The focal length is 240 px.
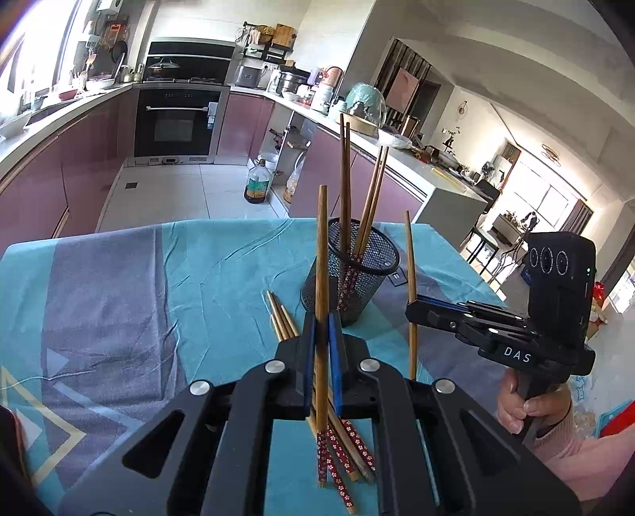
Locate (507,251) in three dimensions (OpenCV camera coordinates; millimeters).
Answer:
(3250, -87, 3304)

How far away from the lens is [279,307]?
26.6cm

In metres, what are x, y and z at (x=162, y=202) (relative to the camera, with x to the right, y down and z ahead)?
(-1.102, -0.379, 1.433)

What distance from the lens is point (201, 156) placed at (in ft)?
6.46

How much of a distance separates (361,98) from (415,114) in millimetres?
2737

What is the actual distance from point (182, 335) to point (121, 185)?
198.9 cm

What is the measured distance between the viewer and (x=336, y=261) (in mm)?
228

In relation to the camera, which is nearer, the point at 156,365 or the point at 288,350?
the point at 288,350

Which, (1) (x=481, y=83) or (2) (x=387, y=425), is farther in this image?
(1) (x=481, y=83)

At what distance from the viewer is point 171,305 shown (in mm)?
215

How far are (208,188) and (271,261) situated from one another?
1.72 metres

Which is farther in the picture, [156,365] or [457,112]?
[457,112]

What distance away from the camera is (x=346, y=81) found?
4.715 ft

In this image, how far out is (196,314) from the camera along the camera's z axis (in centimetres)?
22.0

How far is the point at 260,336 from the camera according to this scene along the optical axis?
231 millimetres

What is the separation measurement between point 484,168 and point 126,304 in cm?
622.3

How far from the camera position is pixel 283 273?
0.31 metres

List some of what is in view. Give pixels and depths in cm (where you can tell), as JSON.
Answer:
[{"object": "cloth-covered table", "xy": [119, 278], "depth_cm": 20.4}, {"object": "black mesh cup", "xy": [351, 274]}, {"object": "oil bottle", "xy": [259, 185], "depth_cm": 171.4}]
